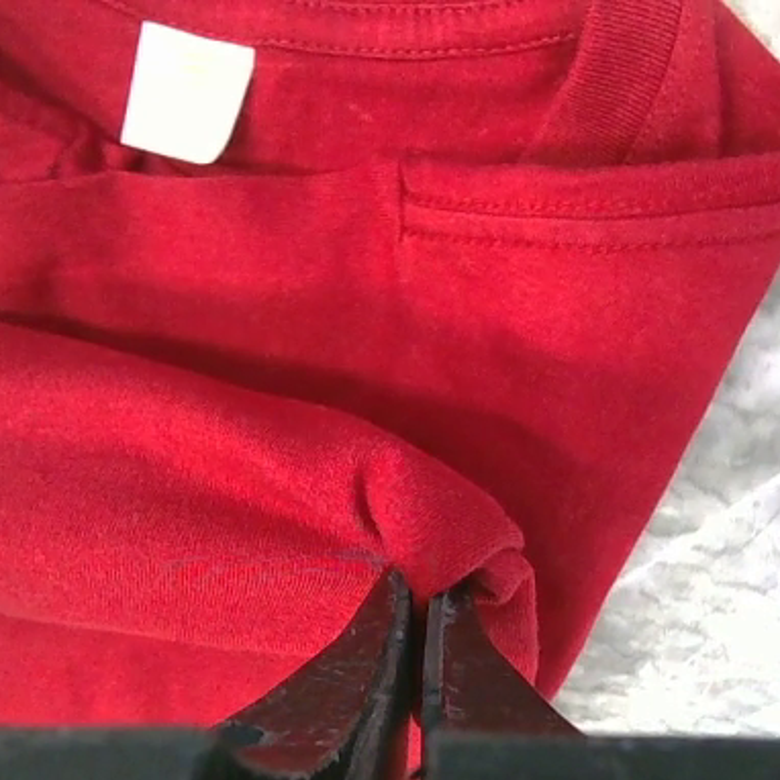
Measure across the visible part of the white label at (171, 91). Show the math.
True size ≈ 2.4 cm
Opposite edges: (131, 81), (238, 109)
Size in the image = √((238 − 131)² + (109 − 81)²) = 111 px
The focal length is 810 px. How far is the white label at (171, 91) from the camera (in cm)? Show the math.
Depth = focal length × true size / size in the image = 810 × 2.4 / 111 = 17.5 cm
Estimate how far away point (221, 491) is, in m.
0.151
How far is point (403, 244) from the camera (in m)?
0.176
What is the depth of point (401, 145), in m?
0.173
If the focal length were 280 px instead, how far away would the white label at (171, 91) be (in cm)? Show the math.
Depth = focal length × true size / size in the image = 280 × 2.4 / 111 = 6.1 cm
